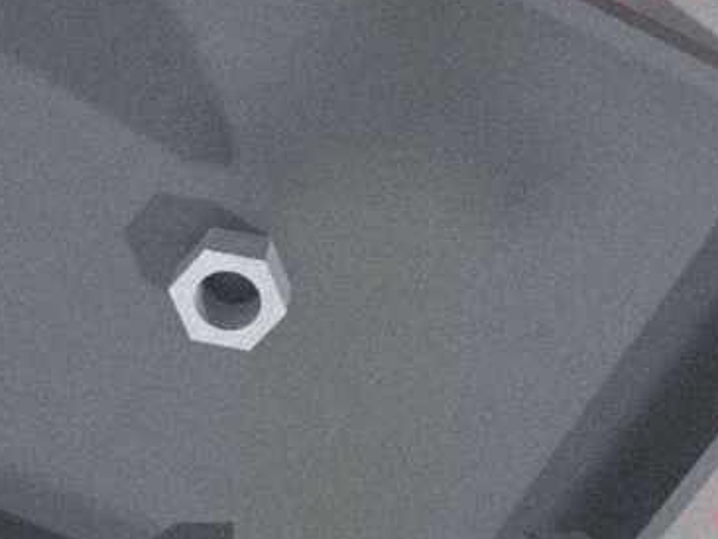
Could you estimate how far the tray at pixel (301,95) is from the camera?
Maybe 19.7 cm.

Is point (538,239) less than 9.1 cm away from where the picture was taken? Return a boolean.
False

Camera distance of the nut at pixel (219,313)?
21.3 cm or so.

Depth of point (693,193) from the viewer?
Maybe 20.3 cm.

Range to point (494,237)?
Close to 20.9 cm.

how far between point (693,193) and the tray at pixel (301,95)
I'd say 7.3 cm.

